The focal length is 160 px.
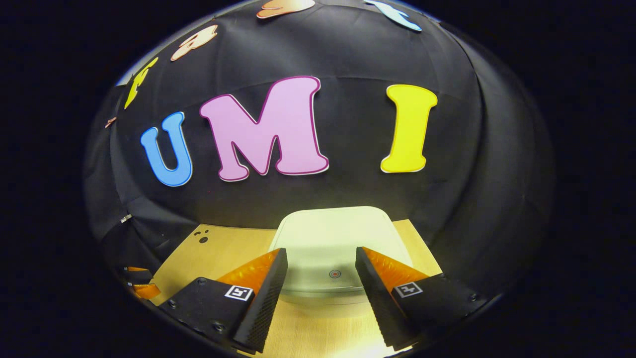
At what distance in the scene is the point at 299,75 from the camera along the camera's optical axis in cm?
30.4

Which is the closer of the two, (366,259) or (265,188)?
(366,259)

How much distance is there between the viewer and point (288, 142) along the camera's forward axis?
399 mm

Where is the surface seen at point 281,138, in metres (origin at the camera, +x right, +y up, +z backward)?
(-0.094, 0.137, -0.392)

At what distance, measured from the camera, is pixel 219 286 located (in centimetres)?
6.2

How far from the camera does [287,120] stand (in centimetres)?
36.6

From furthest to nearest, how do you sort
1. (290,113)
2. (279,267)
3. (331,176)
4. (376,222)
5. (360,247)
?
(331,176) > (290,113) > (376,222) > (360,247) > (279,267)

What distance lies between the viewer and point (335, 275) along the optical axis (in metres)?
0.154

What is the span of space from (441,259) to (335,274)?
28.80 inches

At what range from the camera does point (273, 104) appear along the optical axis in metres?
0.343

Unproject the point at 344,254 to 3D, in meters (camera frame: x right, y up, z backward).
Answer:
(0.034, -0.099, -0.183)

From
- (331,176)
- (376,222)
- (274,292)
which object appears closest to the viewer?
(274,292)

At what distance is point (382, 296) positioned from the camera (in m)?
0.068

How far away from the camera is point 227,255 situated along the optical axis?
0.516 metres

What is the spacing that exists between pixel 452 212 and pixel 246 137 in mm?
863

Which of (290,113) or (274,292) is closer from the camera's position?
(274,292)

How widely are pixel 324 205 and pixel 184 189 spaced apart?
58.8cm

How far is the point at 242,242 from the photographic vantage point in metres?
0.592

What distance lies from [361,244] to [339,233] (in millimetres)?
40

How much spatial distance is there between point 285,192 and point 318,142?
206 millimetres

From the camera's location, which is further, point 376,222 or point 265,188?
point 265,188

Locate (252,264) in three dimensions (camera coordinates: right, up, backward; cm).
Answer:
(-5.4, -7.4, -10.9)

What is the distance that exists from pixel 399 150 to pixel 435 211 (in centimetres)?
38.0
